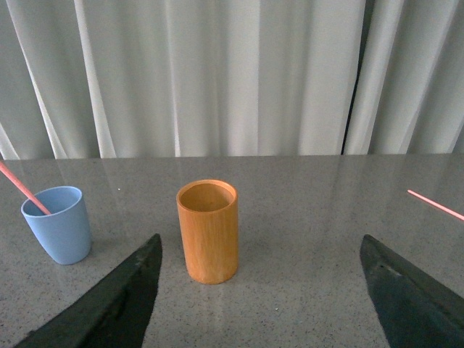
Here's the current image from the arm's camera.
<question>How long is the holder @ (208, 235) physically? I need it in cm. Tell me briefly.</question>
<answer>15 cm, roughly.</answer>
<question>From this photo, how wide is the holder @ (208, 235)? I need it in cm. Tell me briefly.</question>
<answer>About 8 cm, judging by the image.</answer>
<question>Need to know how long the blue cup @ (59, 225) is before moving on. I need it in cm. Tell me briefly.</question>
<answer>Best guess, 12 cm.</answer>
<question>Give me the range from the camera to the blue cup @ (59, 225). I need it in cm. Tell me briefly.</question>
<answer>Maybe 39 cm.</answer>
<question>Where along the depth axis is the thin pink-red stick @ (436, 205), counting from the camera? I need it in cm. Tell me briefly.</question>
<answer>Around 57 cm.</answer>
